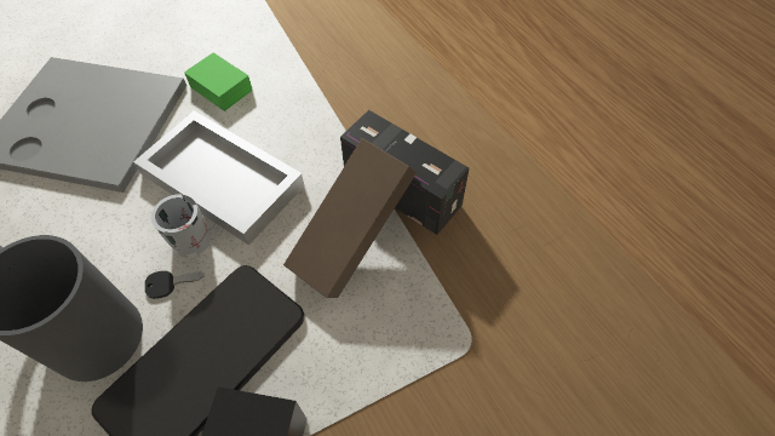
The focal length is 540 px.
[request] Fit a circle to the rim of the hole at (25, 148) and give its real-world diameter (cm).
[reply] ~2.9 centimetres
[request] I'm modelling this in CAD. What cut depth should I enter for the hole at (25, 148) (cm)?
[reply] ~0.4 centimetres
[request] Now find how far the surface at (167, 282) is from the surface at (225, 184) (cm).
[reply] ~10.0 centimetres
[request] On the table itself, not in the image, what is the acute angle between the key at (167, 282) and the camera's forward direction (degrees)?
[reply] ~78°
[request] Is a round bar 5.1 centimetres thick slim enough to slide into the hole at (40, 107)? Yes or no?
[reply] no
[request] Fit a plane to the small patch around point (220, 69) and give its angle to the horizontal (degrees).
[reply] ~0°
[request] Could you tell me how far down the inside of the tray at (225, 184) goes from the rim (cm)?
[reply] ~1.1 centimetres
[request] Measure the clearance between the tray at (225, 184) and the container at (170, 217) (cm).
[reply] ~0.7 centimetres
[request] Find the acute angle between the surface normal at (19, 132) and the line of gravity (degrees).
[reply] ~1°
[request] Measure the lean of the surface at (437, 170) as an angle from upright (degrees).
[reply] ~90°
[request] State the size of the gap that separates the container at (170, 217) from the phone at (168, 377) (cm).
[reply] ~3.7 centimetres
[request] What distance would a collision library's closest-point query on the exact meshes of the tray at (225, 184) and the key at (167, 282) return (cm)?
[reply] ~4.2 centimetres
